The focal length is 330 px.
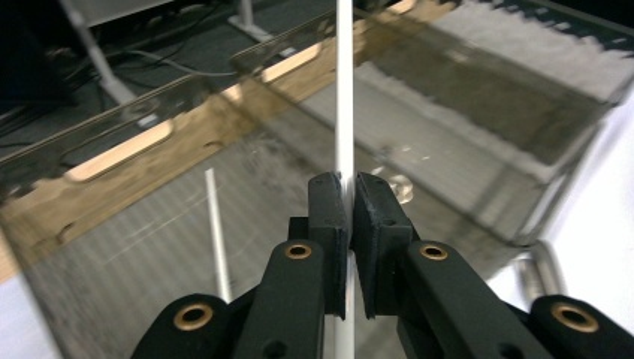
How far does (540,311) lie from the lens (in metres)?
0.055

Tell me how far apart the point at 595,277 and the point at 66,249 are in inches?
15.88

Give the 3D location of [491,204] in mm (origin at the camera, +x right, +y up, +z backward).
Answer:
(152, -21, -282)

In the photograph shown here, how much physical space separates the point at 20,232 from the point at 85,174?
0.062 m

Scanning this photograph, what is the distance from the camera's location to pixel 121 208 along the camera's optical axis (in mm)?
267

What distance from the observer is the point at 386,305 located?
0.077m

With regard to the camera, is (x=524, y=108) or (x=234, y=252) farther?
(x=524, y=108)

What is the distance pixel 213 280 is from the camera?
23.3cm

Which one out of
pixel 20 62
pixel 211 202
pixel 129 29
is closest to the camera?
pixel 211 202

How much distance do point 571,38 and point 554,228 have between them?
24.5 cm

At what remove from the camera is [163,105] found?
254 millimetres

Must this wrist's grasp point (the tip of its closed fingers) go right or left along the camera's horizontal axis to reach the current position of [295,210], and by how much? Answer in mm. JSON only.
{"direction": "left", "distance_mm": 28}

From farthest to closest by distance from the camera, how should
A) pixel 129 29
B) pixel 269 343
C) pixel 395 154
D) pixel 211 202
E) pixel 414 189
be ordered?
pixel 129 29 > pixel 395 154 > pixel 211 202 > pixel 414 189 > pixel 269 343

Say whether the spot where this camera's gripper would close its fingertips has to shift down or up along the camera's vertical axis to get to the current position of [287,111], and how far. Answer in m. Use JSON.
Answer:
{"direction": "up", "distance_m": 0.061}

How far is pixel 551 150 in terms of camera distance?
30.5 centimetres

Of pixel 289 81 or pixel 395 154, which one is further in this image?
pixel 289 81

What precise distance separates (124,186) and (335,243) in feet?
0.837

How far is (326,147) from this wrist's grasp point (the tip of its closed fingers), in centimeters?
13.7

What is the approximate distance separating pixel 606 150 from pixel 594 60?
0.365 feet

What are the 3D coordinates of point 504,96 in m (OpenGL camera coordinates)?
(0.167, 0.074, -0.288)

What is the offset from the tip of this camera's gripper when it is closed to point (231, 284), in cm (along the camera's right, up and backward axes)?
(-7.1, -6.8, -11.8)

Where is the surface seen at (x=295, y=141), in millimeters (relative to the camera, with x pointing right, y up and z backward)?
(-19, 33, -277)

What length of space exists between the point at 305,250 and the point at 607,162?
0.387 metres

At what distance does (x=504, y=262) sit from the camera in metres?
0.190

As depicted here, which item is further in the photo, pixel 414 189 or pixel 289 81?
pixel 289 81

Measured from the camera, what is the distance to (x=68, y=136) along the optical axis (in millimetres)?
221

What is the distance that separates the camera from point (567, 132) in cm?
28.1
